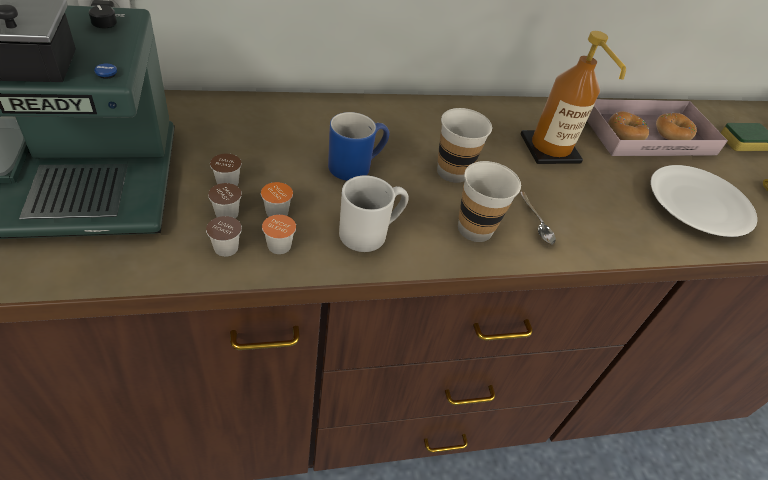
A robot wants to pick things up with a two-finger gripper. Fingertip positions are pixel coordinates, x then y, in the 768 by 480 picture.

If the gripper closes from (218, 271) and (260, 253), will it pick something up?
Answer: No

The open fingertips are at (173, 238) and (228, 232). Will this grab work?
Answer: No

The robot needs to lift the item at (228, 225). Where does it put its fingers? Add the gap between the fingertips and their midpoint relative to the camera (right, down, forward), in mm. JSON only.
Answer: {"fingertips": [[201, 245], [249, 239]], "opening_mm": 71, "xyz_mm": [-239, 4, 832]}

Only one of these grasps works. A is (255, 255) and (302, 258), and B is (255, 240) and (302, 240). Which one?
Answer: B

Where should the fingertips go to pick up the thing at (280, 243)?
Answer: [[255, 240], [302, 240]]

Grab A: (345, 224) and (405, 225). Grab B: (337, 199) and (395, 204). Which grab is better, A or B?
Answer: B

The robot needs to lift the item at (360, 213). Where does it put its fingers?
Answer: [[337, 203], [395, 211]]

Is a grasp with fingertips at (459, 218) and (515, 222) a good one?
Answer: No

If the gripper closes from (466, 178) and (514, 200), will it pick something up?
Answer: No

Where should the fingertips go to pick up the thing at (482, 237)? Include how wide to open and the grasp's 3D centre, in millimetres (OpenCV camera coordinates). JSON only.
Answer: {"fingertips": [[455, 195], [507, 216]], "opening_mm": 86, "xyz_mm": [152, -53, 861]}

